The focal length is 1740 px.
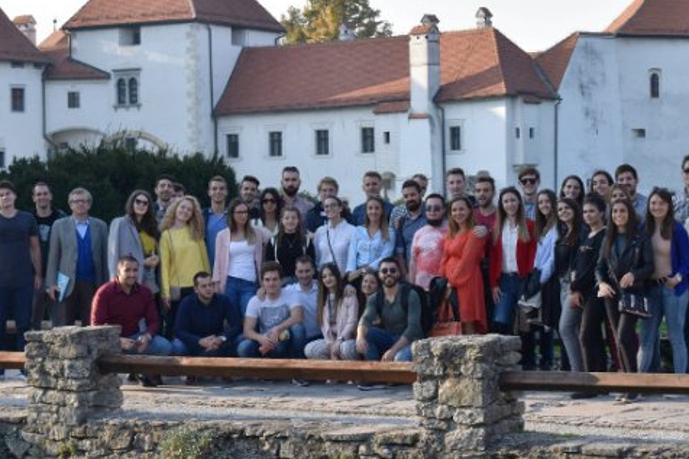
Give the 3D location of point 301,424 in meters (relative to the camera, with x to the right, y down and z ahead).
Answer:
(-0.27, 1.23, 11.00)

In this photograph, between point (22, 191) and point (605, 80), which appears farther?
point (605, 80)

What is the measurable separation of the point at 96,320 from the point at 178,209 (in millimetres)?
1290

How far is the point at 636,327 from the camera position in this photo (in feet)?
40.9

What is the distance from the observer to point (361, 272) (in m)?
13.8

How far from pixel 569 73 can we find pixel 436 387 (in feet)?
205

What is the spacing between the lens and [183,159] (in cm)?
2911

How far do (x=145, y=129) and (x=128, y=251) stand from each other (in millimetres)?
59380

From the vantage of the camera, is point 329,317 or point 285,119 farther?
point 285,119

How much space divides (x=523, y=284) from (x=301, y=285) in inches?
74.5

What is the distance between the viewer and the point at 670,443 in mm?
9682

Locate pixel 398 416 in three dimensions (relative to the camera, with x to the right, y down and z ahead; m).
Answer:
(0.36, 1.24, 11.63)

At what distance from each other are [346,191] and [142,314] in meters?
58.0

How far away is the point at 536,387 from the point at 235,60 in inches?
2584

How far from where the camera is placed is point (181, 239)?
1441 centimetres

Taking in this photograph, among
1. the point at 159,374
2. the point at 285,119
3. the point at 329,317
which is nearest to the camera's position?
the point at 159,374

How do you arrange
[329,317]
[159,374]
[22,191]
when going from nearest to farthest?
[159,374] → [329,317] → [22,191]

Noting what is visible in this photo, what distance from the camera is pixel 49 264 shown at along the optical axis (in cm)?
1485

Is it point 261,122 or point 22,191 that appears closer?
point 22,191

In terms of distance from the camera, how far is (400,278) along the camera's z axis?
1339cm

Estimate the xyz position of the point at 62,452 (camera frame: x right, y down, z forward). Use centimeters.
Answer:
(-189, 149, 1180)

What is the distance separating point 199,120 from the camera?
7312 centimetres

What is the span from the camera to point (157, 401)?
1294 cm
